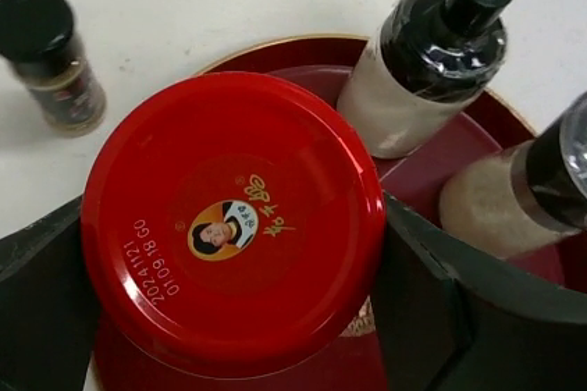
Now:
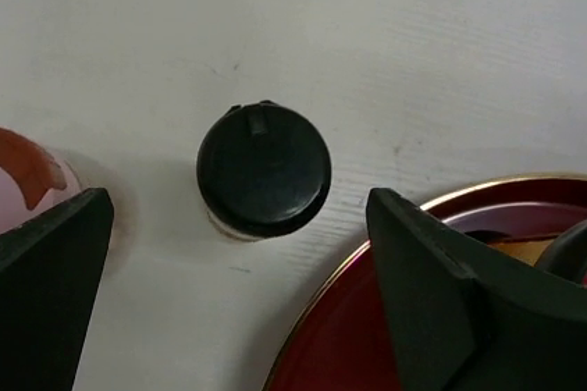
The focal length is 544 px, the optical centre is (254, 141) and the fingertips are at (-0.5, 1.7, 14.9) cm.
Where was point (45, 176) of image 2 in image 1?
out of view
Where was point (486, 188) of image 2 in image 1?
[243, 55]
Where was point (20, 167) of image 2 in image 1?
out of view
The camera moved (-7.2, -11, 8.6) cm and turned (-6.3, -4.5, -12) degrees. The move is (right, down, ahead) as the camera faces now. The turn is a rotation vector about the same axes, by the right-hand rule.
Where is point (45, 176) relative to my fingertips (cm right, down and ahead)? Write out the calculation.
Match in image 1: out of view, so can't triangulate
Depth ≈ 15.7 cm
Right of the camera = (x − centre x) × depth / focal length = (45 − 254) × 15.7 / 544 = -6.0 cm
Down from the camera = (y − centre y) × depth / focal length = (176 − 141) × 15.7 / 544 = 1.0 cm
Offset = (right, down, depth) − fingertips = (-6.0, 1.0, 15.7) − (-0.5, 1.7, 14.9) = (-5.5, -0.7, 0.8) cm
Is that point where the fingertips would close? no
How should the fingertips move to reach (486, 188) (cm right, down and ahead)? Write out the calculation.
Match in image 1: (243, 55)
Lens distortion: small
Corrected for the turn = (243, 55) rotated by (6.3, 4.5, 12) degrees = (311, -3)
Parallax in y = -3 − 188 = -191 px
Pixels from centre = -3 − 141 = -144 px
Depth = (focal length × move down − pixels from centre × move ahead) / parallax = (544 × (-11) − (-144) × 8.6) / (-191) = (-5984 − (-1238.4)) / (-191) = -4745.6 / (-191) = 24.8 cm
Right of the camera = (x − centre x) × depth / focal length = (486 − 254) × 24.8 / 544 = 10.6 cm
Down from the camera = (y − centre y) × depth / focal length = (188 − 141) × 24.8 / 544 = 2.1 cm
Offset = (right, down, depth) − fingertips = (10.6, 2.1, 24.8) − (-0.5, 1.7, 14.9) = (11.1, 0.4, 9.9) cm
Is that point where the fingertips would close? no
